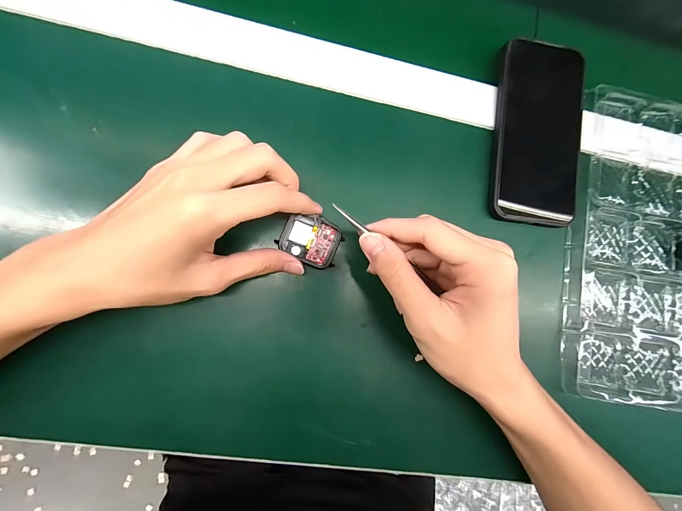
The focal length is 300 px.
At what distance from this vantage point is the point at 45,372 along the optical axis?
0.20 m

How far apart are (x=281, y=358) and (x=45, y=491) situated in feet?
3.78

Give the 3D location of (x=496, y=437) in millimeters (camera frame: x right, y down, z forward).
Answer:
(122, 144, 235)

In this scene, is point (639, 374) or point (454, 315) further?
point (639, 374)

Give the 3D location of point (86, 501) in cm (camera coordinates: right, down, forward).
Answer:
(-73.4, 70.9, 85.4)

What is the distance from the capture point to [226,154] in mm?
185

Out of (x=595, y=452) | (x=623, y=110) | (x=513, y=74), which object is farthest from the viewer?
(x=623, y=110)

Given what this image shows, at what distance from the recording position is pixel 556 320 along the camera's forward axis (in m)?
0.26

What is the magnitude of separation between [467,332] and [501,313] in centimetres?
2.3

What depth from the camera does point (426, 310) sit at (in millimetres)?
184

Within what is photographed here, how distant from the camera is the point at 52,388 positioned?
0.670 ft

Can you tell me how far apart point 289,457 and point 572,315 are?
26.8cm

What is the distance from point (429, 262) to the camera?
0.711ft

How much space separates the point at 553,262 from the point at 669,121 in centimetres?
19.3

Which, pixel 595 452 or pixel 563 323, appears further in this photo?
pixel 563 323

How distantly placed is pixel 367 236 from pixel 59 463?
122.9 cm

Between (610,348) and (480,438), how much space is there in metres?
0.15

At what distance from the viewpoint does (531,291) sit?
0.27 meters

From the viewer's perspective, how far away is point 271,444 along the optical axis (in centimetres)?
23.2

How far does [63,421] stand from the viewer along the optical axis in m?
0.21

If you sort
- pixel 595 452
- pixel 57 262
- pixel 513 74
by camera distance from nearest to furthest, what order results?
1. pixel 57 262
2. pixel 595 452
3. pixel 513 74

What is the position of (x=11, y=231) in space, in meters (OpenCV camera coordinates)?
(-0.237, -0.017, 0.212)
